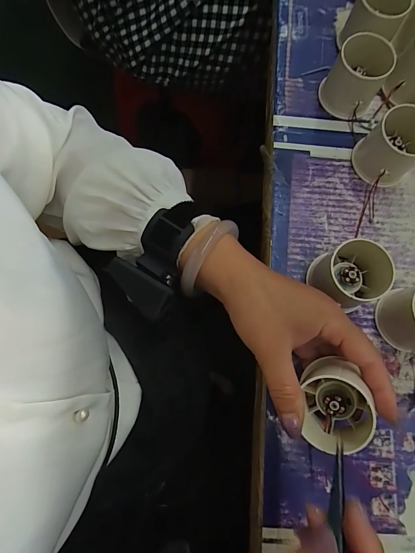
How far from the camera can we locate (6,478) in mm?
174

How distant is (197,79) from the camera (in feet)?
1.918

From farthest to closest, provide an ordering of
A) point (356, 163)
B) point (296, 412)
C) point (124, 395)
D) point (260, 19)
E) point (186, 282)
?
point (260, 19)
point (356, 163)
point (124, 395)
point (186, 282)
point (296, 412)

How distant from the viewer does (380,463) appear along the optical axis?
263 mm

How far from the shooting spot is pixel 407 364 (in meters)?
0.282

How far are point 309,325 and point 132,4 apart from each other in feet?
1.806

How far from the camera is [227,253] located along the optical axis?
0.238 meters

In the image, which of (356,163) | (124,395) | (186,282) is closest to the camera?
(186,282)

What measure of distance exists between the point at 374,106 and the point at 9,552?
0.453 m

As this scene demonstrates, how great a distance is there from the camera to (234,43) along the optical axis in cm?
52.4

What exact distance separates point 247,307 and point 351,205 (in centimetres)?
17.0

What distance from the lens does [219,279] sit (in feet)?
0.777

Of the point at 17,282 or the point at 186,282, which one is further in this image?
the point at 186,282

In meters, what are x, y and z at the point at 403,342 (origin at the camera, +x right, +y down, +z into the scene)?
(0.168, 0.057, 0.275)

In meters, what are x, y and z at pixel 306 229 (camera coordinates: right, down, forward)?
(0.095, -0.045, 0.311)

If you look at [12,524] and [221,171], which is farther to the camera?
[221,171]

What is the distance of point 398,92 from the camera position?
33.0cm

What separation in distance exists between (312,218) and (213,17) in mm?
398

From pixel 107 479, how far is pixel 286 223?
0.945ft

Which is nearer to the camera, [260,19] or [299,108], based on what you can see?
[299,108]

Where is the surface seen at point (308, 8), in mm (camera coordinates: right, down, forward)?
(114, -302, 370)

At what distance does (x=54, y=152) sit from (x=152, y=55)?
374mm

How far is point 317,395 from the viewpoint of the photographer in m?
0.240
